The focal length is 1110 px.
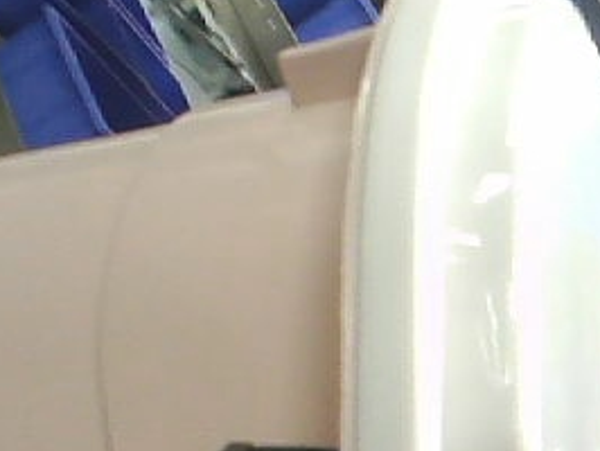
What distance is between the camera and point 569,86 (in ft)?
0.486

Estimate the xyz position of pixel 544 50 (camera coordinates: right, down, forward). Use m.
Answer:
(0.030, -0.021, 0.135)

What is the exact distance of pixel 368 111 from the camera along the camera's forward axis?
0.395 ft

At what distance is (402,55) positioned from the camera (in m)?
0.123

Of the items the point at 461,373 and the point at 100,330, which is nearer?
the point at 461,373

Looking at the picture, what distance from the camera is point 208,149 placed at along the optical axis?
0.159m

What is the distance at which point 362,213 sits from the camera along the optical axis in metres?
0.113

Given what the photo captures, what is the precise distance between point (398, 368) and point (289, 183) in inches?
1.78

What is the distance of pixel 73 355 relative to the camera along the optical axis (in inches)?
5.80

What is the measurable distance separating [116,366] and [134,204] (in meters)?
0.024

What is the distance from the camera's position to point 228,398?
0.131 meters

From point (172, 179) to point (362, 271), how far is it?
0.170 ft

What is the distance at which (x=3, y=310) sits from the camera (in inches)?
6.18

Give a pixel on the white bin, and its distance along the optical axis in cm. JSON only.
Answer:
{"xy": [23, 370], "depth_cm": 15.1}

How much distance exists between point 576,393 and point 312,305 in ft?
0.109

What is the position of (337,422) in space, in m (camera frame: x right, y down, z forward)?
(0.004, 0.022, 0.123)

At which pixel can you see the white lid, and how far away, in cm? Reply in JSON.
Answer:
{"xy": [497, 237], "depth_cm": 11.6}
